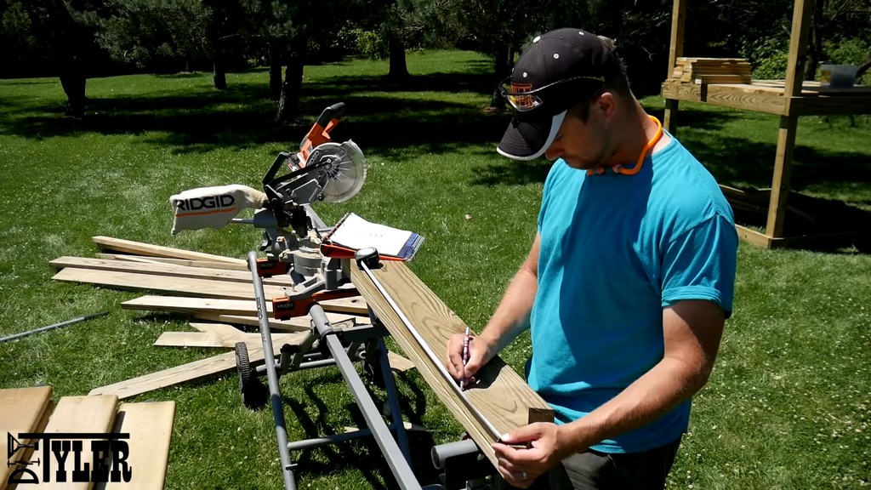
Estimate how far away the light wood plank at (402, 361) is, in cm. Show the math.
Edges: (387, 353), (415, 366)
Real size: about 20.3 cm
Size in pixels = sqrt((415 - 387)^2 + (366 - 353)^2) = 31 px
Focal length: about 720 px
Distance from the camera = focal length * real size / size in pixels = 720 * 20.3 / 31 = 471.5 cm
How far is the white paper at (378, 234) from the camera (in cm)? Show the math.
Edges: (334, 227), (418, 247)
Real size: about 36.9 cm
Size in pixels = sqrt((418 - 334)^2 + (247 - 227)^2) = 86 px
Distance from the camera = focal length * real size / size in pixels = 720 * 36.9 / 86 = 308.9 cm
